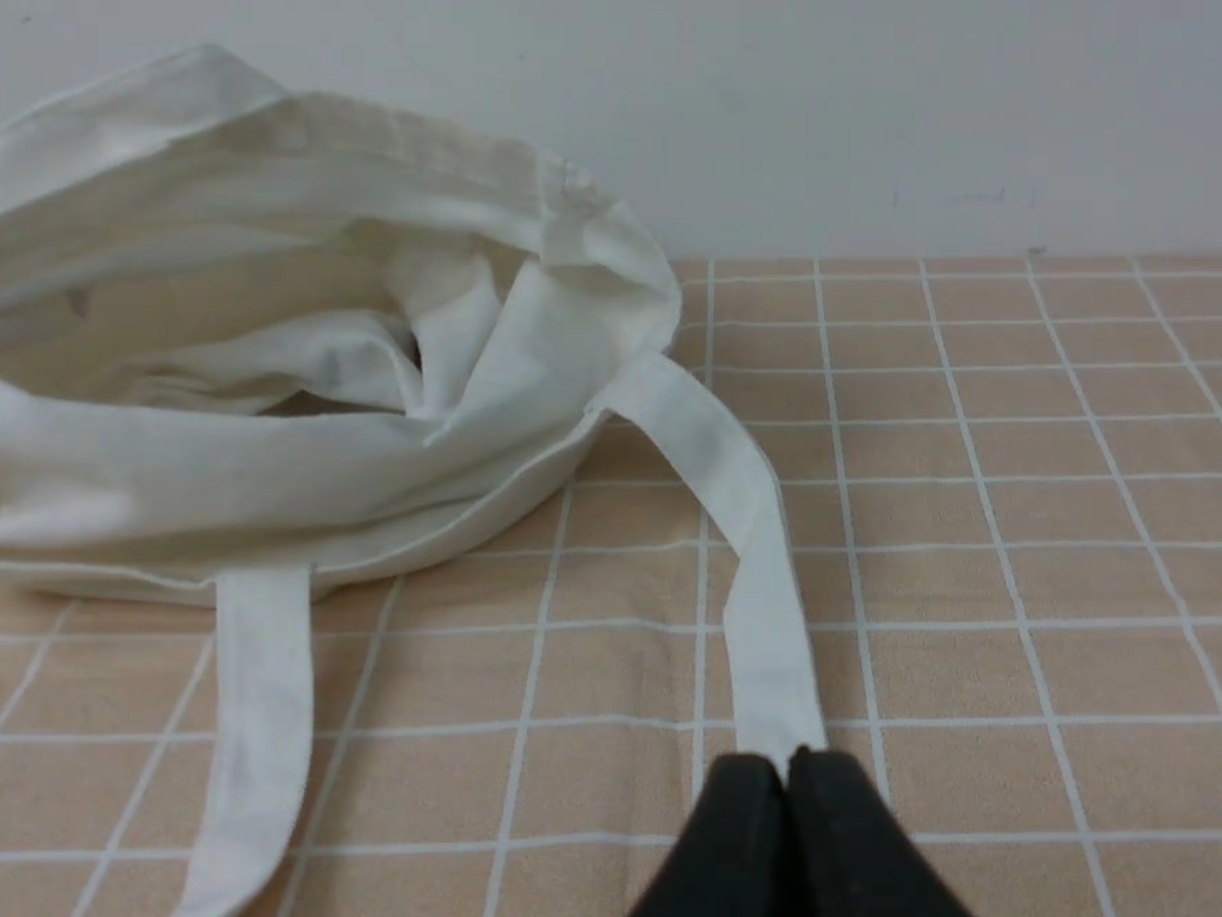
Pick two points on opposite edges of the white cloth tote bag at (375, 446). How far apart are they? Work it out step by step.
True size ≈ 21.8 cm
Edges: (5, 578), (670, 342)
Size in the image = √((670 - 5)² + (578 - 342)²) = 706 px
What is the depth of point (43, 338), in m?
0.399
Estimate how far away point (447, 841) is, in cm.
31.6
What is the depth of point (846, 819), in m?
0.099
